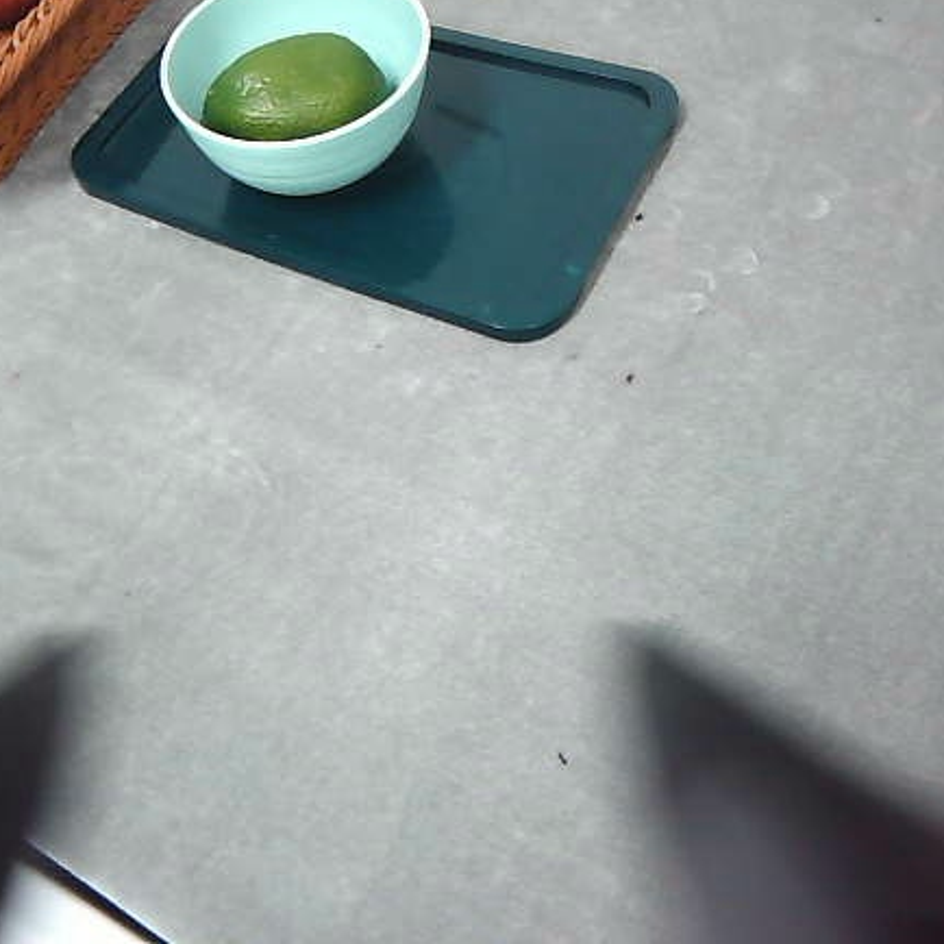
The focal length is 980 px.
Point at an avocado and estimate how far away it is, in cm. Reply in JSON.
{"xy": [292, 88], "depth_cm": 42.9}
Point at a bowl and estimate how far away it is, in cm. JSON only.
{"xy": [314, 166], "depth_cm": 41.6}
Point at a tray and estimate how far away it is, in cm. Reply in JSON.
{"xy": [529, 183], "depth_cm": 44.3}
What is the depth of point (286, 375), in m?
0.413
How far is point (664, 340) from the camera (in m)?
0.393
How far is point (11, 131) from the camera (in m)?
0.489
